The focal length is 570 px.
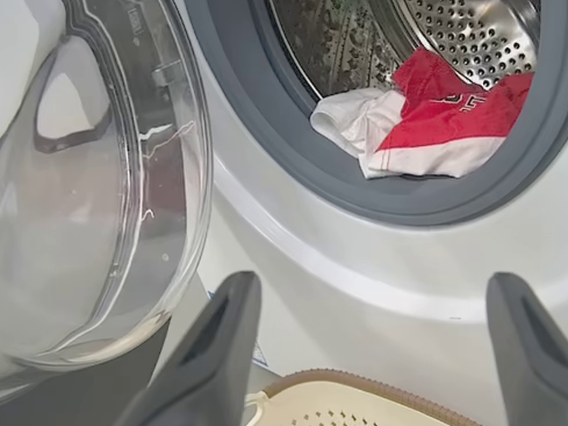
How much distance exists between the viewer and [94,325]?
0.352m

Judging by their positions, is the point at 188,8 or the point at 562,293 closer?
the point at 562,293

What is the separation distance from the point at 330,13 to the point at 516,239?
463 millimetres

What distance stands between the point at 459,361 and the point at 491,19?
1.503 ft

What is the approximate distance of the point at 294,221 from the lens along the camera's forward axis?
0.563 meters

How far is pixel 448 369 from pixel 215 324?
43.7 centimetres

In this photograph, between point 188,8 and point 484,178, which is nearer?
point 484,178

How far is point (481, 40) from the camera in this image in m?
0.733

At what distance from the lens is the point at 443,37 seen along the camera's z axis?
0.774m

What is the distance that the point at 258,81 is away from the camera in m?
0.534

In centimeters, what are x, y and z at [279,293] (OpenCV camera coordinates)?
(-0.6, 8.8, 62.0)

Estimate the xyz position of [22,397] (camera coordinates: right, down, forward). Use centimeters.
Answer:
(-15.6, 11.2, 35.6)

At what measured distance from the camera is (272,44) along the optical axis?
0.560m

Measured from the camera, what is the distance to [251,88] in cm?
52.7

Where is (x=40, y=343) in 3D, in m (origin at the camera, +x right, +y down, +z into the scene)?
(-0.136, 0.073, 0.333)

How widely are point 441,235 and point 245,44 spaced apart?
0.812 ft

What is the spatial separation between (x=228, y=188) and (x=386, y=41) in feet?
1.212

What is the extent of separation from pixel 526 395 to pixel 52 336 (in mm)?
309

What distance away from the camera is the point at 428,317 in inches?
18.41

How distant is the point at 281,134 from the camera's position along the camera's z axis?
1.726 feet
